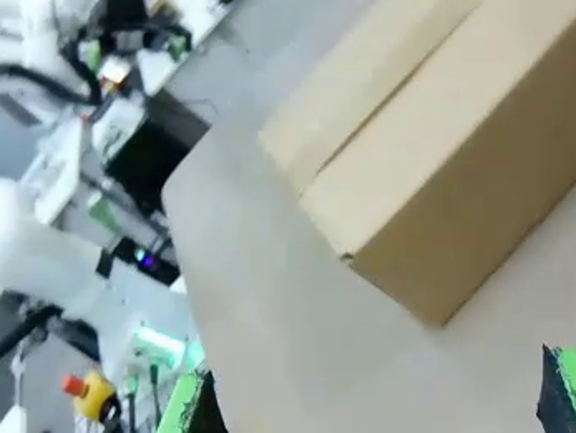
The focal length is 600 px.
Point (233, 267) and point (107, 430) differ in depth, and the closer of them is point (233, 267).
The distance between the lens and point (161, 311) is 36 inches.
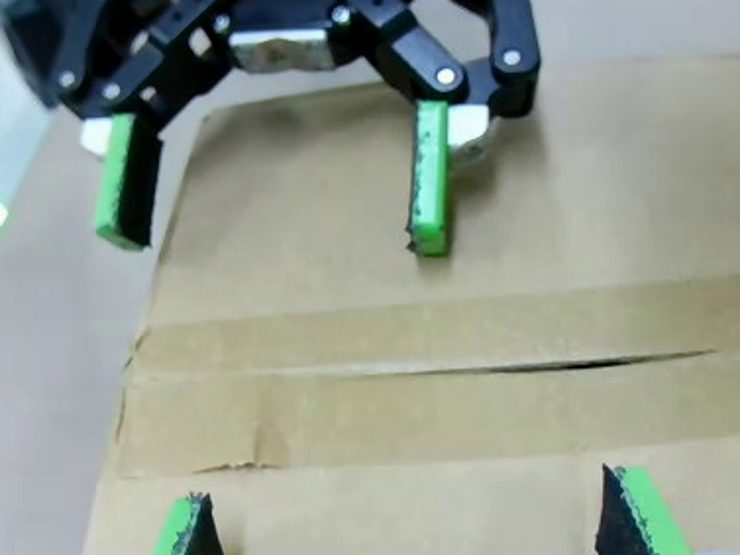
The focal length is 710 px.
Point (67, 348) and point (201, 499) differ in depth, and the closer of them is point (201, 499).
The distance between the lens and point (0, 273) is 16 inches.
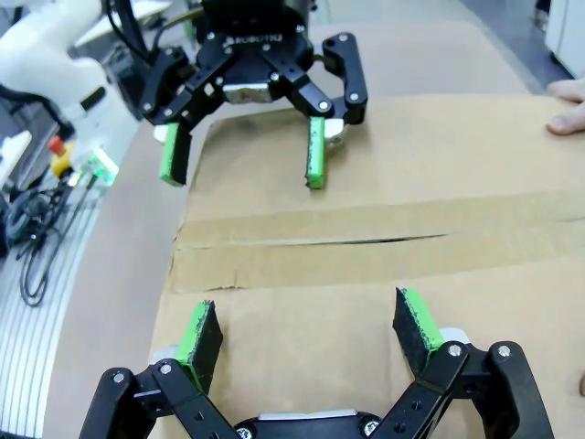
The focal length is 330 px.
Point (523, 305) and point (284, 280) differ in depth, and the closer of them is point (523, 305).
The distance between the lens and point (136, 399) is 4 inches.
